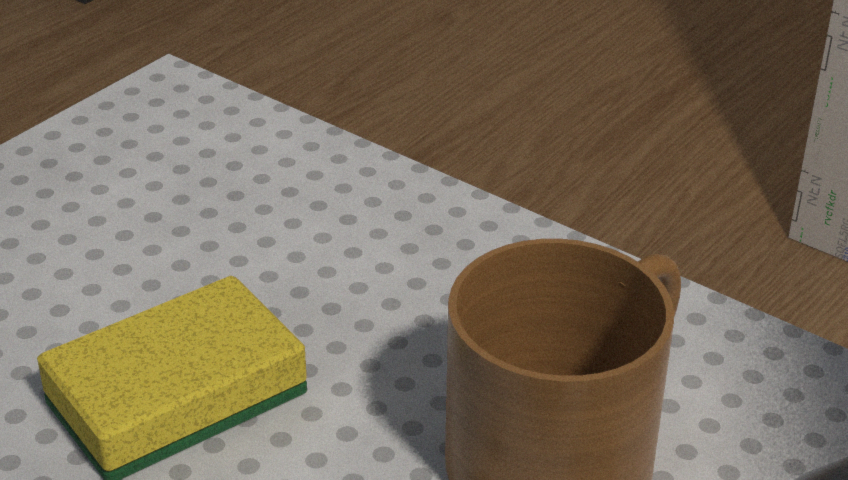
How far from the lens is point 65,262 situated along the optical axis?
706 millimetres

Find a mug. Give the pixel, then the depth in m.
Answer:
(562, 334), 0.612 m

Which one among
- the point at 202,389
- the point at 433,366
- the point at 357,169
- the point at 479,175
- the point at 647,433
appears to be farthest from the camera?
the point at 479,175

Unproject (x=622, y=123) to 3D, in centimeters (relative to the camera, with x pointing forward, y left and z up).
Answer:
(242.3, -32.5, 19.0)

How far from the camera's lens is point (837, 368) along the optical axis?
2.128ft

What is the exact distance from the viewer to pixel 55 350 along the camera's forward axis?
2.014 ft

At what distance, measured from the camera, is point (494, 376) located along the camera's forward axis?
1.741ft

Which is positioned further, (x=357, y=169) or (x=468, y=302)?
(x=357, y=169)

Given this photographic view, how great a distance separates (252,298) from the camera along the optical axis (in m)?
0.642

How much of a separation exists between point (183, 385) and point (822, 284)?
1.627 m

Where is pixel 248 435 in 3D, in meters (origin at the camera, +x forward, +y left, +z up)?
(0.613, 0.073, -0.081)

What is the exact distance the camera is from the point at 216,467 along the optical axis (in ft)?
1.962

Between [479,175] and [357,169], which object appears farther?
[479,175]

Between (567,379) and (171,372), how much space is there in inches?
6.86

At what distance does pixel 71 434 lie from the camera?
60.9 centimetres

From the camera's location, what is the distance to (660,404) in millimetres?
561

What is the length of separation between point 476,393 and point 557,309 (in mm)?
77

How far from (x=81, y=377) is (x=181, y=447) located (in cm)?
4.9
